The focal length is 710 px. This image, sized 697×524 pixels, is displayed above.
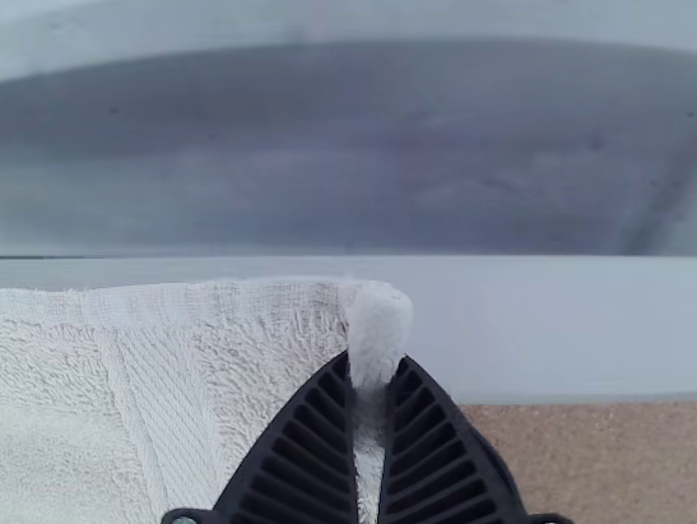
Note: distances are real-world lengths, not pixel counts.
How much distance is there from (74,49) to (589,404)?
37.7cm

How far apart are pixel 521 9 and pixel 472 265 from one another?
0.586 ft

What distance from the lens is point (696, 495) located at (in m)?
0.22

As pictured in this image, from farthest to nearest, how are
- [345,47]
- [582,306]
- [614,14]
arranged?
[345,47] > [614,14] > [582,306]

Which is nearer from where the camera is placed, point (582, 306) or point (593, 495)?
point (593, 495)

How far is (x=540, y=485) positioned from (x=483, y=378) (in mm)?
48

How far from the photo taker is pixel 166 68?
1.409 feet

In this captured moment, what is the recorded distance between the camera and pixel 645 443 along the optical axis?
0.23m

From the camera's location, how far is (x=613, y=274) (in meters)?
0.26

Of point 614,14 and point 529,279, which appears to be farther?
point 614,14

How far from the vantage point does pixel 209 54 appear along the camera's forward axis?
41.7 centimetres

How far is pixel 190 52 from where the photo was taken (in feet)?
1.37

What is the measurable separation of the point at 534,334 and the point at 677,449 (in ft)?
0.24

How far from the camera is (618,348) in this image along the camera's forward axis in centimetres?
25.1

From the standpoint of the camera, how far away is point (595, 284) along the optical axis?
26.1 centimetres

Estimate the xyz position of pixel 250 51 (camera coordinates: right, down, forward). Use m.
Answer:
(-0.062, -0.130, 0.414)

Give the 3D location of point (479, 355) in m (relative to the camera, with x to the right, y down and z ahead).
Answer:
(0.049, 0.035, 0.259)

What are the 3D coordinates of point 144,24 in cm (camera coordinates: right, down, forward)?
(-12.8, -14.7, 39.4)

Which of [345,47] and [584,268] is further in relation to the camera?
[345,47]

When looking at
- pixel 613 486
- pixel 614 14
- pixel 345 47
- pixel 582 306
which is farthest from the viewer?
pixel 345 47

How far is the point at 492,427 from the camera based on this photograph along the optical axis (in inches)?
9.35

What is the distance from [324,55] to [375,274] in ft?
0.62

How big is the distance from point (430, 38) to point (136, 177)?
27.1 centimetres
